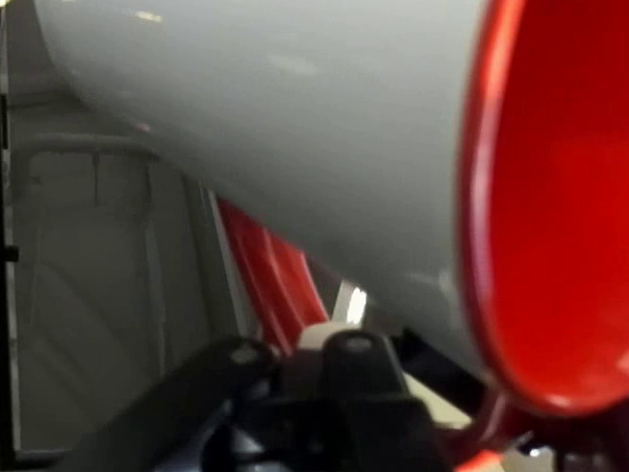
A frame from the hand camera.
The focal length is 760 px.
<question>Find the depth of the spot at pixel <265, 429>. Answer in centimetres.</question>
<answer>Approximately 12.1 centimetres.</answer>
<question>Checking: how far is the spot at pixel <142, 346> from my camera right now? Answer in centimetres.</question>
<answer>Approximately 256.8 centimetres.</answer>
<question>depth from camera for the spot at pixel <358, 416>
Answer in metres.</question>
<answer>Approximately 0.100 metres.</answer>
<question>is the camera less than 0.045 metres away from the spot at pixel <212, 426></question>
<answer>No.</answer>
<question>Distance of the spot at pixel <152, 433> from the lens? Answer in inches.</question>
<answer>Approximately 4.1 inches.</answer>
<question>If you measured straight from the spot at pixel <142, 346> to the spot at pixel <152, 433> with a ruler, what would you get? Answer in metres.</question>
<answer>Approximately 2.552 metres.</answer>
